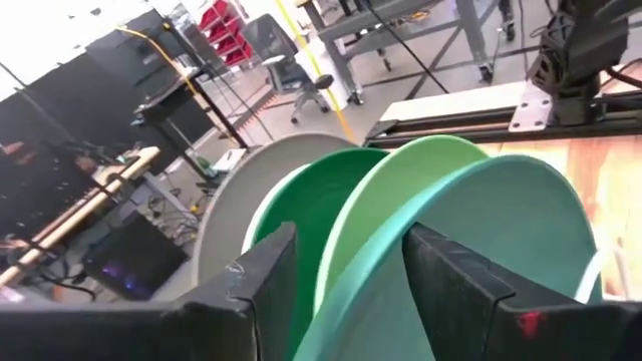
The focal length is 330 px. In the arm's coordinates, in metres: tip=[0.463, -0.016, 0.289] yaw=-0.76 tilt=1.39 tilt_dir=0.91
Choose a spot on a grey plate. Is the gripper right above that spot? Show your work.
Grey plate: at (295, 150)
Where the gripper would land: (358, 247)
Error right in the picture ~ -0.066 m
Error up in the picture ~ 0.210 m
Picture right, in the arm's axes = (cos(yaw), sin(yaw)) = (cos(-0.76), sin(-0.76)) = (0.725, -0.689)
Picture up, in the arm's axes = (-sin(yaw), cos(yaw)) = (0.689, 0.725)
Move = error right * picture right + error up * picture up = -0.066 * (0.725, -0.689) + 0.210 * (0.689, 0.725) = (0.097, 0.198) m
Goal = tip + move = (0.463, -0.016) + (0.097, 0.198) = (0.560, 0.182) m
Length of the move = sqrt(0.097**2 + 0.198**2) = 0.220 m
Lined up (within 0.02 m)? 0.220 >= 0.02, so no
